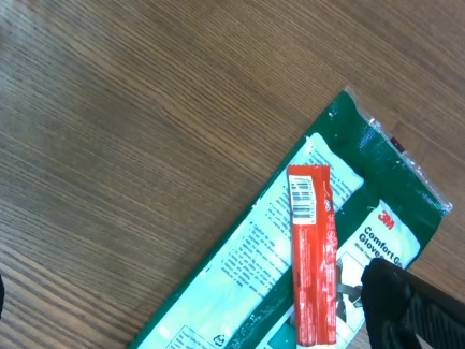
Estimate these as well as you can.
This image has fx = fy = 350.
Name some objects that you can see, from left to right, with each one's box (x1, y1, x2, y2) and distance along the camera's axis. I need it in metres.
1. green glove package: [130, 91, 452, 349]; 0.233 m
2. red snack bar: [288, 165, 338, 347]; 0.228 m

